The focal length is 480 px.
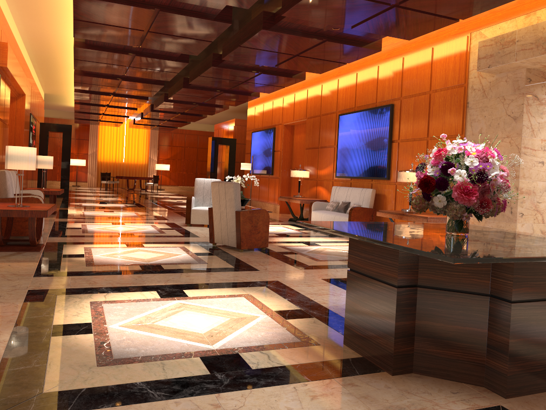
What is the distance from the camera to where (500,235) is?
326cm

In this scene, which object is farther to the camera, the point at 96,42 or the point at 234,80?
the point at 234,80

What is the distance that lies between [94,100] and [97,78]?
13.6ft

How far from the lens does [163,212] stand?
1261 centimetres

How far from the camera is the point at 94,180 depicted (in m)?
27.4

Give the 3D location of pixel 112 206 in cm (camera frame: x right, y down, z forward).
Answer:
(-461, 3, 1372)

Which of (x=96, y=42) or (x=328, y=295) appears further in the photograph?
(x=96, y=42)

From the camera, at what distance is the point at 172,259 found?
5822 mm

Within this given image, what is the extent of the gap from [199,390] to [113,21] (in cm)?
636

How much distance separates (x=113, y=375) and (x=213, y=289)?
197cm

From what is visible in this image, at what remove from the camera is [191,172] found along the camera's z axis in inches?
1167

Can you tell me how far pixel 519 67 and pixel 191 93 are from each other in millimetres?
8857

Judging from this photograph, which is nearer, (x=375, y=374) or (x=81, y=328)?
(x=375, y=374)

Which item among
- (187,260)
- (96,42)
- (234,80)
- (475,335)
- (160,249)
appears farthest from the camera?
(234,80)

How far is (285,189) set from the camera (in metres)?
14.2

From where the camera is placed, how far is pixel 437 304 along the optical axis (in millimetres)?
2659

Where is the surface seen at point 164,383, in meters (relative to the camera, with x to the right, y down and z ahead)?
(-0.54, 0.89, 2.43)

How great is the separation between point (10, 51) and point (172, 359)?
26.4 ft

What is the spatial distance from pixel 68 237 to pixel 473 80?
6.63 metres

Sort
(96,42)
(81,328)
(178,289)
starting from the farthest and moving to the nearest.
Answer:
1. (96,42)
2. (178,289)
3. (81,328)

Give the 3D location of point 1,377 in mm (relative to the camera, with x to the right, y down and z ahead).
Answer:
(-1340, 849, 2405)

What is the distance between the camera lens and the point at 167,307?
3775 mm

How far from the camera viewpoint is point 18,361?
103 inches
